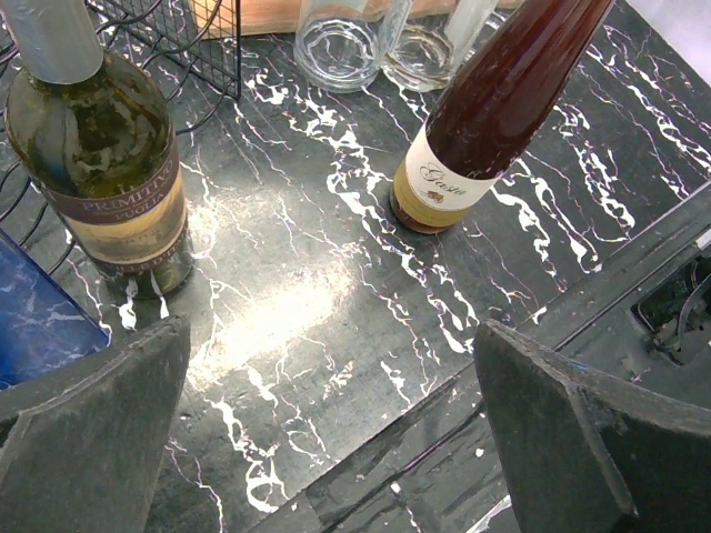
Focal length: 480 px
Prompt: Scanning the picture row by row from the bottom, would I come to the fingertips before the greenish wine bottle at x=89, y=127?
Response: Yes

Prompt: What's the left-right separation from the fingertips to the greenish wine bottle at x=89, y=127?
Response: Left: 106 millimeters

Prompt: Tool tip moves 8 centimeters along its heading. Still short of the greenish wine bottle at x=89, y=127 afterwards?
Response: Yes

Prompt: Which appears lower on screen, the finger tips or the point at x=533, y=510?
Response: The point at x=533, y=510

